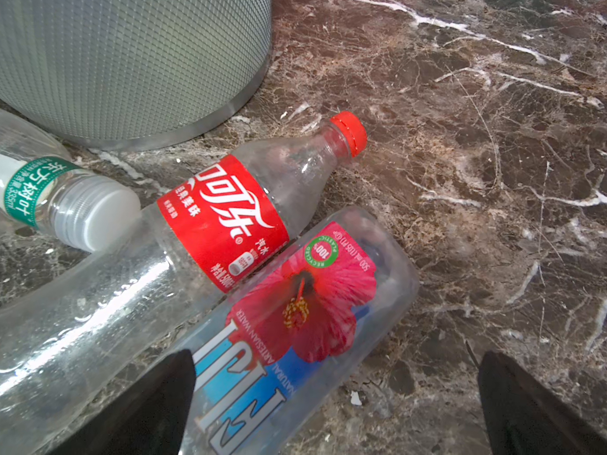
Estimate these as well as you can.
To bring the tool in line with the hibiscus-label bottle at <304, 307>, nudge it left.
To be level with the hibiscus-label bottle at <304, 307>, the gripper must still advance 3 cm.
